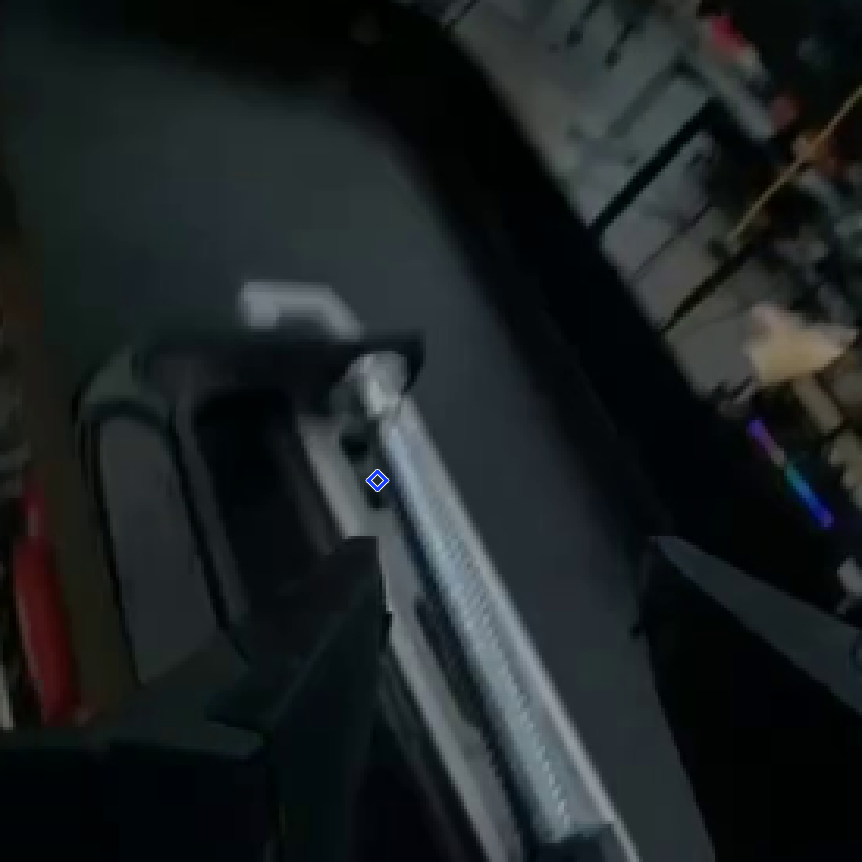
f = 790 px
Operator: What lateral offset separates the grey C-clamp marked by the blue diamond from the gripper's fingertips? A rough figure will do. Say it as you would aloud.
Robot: Left by two centimetres
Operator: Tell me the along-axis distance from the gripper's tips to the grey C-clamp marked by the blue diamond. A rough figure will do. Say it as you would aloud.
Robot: Seven centimetres
